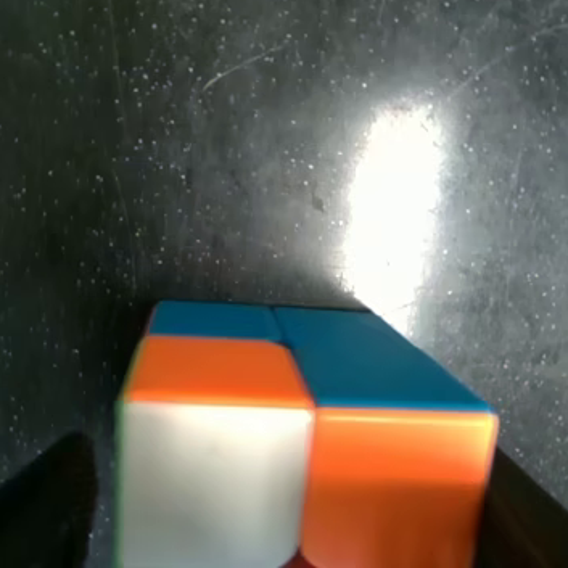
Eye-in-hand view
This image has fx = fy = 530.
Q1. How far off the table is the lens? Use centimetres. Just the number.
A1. 11.7

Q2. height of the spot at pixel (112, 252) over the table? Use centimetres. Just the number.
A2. 0.0

